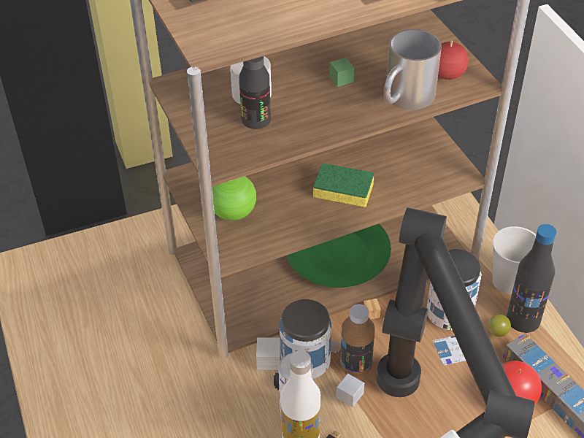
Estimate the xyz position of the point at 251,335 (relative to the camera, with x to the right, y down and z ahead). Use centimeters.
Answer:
(-7.1, 20.3, 170.4)

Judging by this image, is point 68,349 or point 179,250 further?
point 179,250

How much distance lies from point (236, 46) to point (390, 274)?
668 mm

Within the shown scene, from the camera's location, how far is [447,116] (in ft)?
10.689

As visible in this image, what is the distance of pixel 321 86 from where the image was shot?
60.31 inches

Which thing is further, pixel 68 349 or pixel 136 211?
pixel 136 211

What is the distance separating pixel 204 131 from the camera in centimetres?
130.3

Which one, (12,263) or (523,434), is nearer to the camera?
(523,434)

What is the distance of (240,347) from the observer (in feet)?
5.546

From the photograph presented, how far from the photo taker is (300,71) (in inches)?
61.32

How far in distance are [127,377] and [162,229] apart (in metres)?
0.342

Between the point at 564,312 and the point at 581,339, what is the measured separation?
73 millimetres

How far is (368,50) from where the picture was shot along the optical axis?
5.232ft

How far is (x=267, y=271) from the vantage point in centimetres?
180.4

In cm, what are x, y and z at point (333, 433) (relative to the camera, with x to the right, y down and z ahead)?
(6.6, 34.5, 156.9)

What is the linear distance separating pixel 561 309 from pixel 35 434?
1.200 meters

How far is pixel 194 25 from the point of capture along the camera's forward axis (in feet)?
4.274
